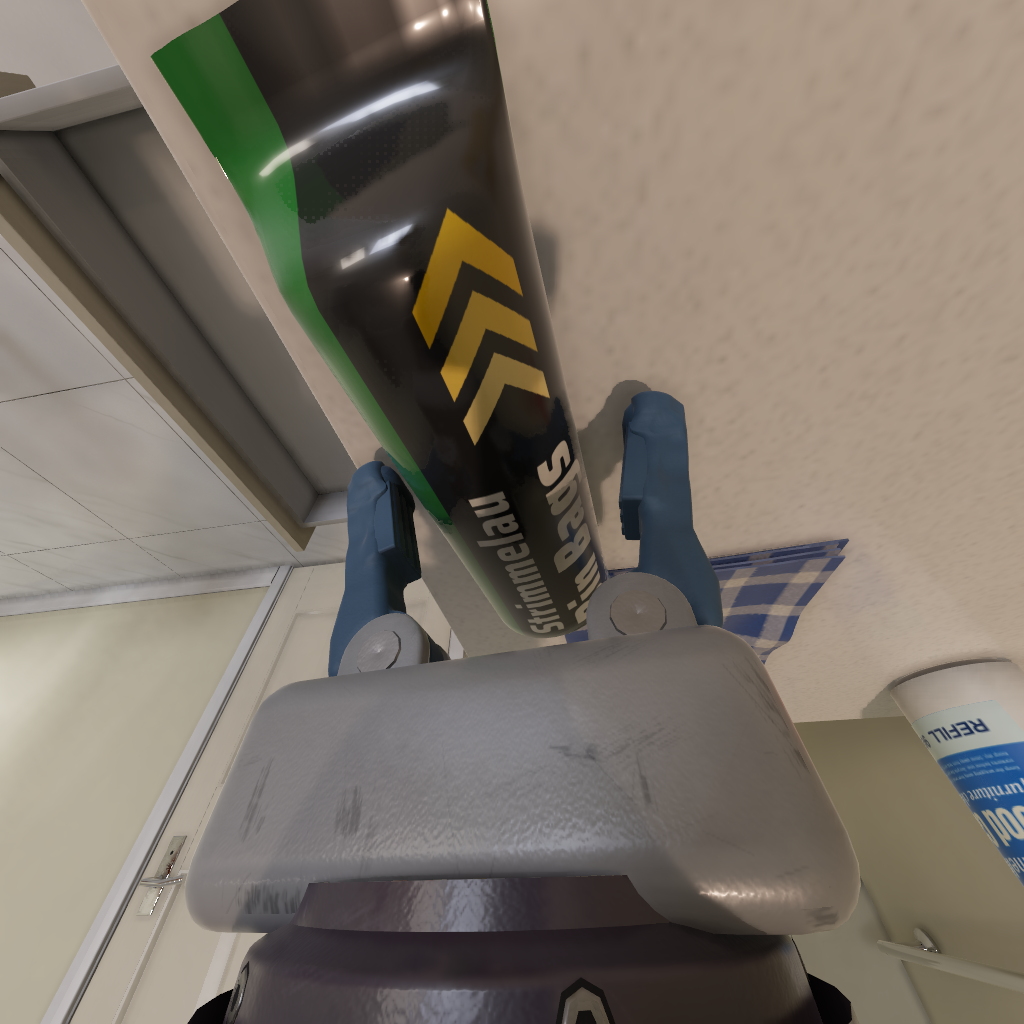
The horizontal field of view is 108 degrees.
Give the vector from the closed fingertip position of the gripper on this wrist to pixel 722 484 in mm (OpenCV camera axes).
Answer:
(90, 7, 33)

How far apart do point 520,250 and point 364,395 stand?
0.038 meters

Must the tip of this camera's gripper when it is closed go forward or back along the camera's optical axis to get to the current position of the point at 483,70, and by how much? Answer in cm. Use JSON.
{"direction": "back", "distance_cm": 6.3}

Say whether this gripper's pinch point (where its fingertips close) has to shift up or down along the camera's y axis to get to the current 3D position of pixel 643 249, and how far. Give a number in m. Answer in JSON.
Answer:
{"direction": "up", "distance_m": 0.050}

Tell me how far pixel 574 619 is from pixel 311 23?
14.6 centimetres

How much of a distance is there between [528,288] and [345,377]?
0.038 metres

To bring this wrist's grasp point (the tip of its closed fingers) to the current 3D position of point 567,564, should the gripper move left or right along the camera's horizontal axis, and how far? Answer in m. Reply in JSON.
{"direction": "right", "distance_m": 0.018}

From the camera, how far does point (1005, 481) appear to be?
15.6 centimetres

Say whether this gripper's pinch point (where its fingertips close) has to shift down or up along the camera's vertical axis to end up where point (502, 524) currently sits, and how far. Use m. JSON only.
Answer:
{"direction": "down", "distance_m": 0.022}

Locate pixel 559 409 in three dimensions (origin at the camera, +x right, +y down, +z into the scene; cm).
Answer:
(1.1, -2.4, 8.5)

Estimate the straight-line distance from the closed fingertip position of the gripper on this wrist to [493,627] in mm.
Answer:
152

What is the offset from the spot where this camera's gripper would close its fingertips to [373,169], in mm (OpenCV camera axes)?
(-21, -35, -63)

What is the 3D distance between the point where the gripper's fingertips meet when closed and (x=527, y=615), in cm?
5.5

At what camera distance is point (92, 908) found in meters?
0.946

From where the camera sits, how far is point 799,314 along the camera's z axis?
10.8 centimetres

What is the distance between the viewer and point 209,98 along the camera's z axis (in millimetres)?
60

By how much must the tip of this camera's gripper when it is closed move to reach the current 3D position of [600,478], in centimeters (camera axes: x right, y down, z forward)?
(3.8, 0.5, 3.0)

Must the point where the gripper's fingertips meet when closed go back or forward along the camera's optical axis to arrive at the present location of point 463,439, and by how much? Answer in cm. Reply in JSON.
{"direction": "back", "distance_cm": 4.7}

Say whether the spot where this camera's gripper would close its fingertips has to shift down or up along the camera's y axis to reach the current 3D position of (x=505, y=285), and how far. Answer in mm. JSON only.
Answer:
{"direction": "up", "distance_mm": 19}

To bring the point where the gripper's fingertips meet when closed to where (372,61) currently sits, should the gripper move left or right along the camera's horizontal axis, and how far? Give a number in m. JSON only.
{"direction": "left", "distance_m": 0.021}
